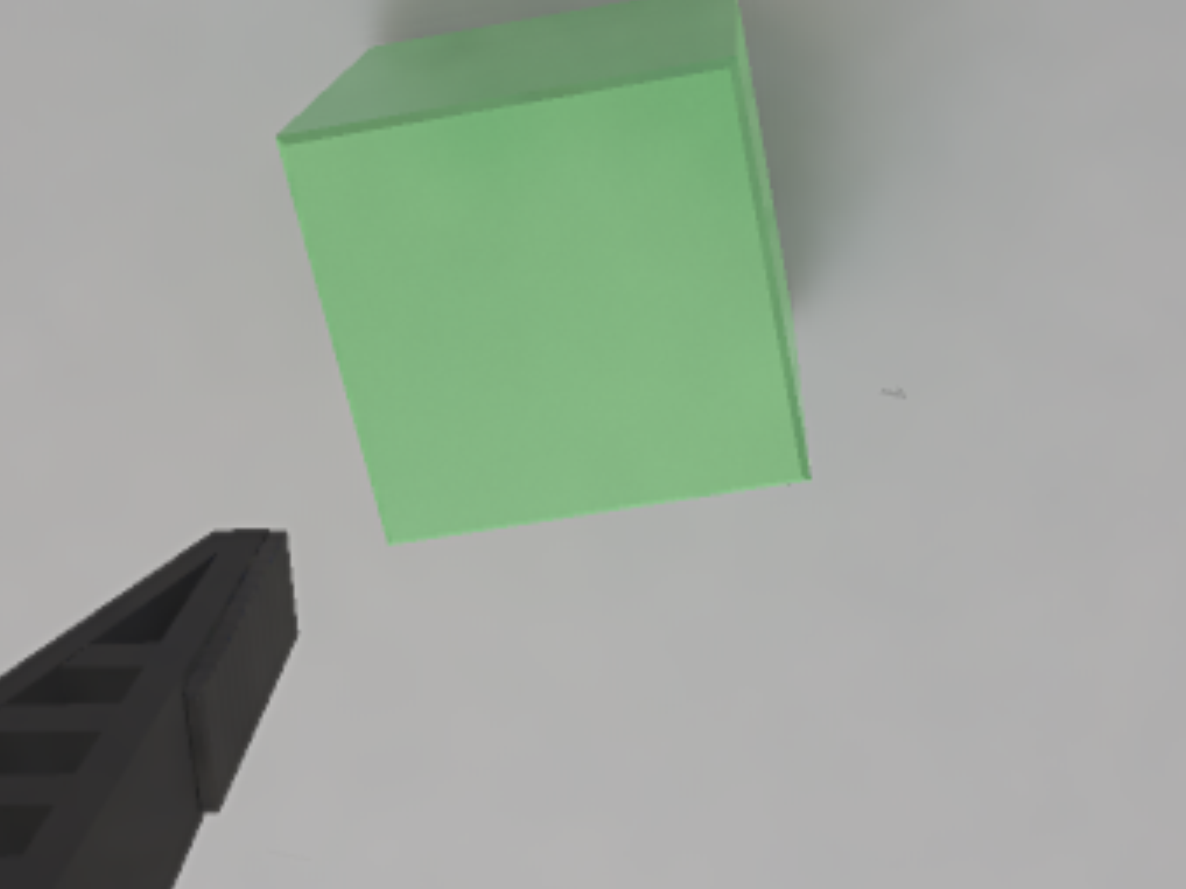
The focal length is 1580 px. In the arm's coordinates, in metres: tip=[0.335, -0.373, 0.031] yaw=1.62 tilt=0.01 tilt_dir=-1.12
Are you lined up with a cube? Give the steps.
Cube: pixel (554, 267)
Spot straight below the gripper: (817, 174)
Offset right in the picture: about -0.030 m
Offset up in the picture: about 0.004 m
Picture right, in the arm's axes = (cos(yaw), sin(yaw)) = (cos(1.62), sin(1.62)) = (-0.049, 0.999)
Picture up, in the arm's axes = (-sin(yaw), cos(yaw)) = (-0.999, -0.049)
Move = offset right * picture right + offset up * picture up = -0.030 * (-0.049, 0.999) + 0.004 * (-0.999, -0.049) = (-0.003, -0.030) m
Target = tip + move = (0.335, -0.373) + (-0.003, -0.030) = (0.332, -0.403) m
Distance to move = sqrt((-0.003)^2 + (-0.030)^2) = 0.030 m
Lined up (within 0.02 m)? 0.030 >= 0.02, so no
